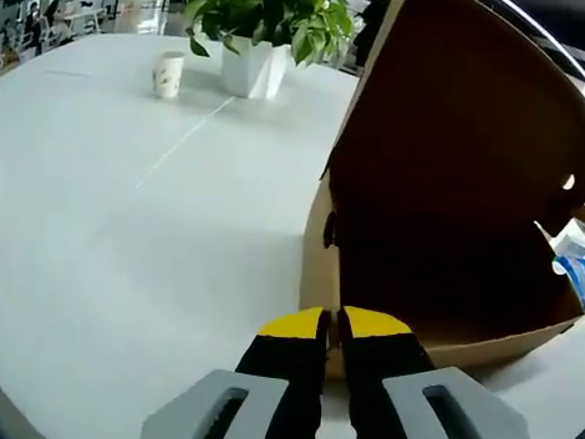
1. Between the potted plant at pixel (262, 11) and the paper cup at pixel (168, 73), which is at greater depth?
The paper cup
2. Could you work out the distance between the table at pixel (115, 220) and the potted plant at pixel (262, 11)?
38.8 cm
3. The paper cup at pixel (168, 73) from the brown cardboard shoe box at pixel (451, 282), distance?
54.9 cm
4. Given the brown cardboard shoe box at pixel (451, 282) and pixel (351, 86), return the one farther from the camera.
Pixel (351, 86)
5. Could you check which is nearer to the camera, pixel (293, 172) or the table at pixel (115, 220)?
The table at pixel (115, 220)
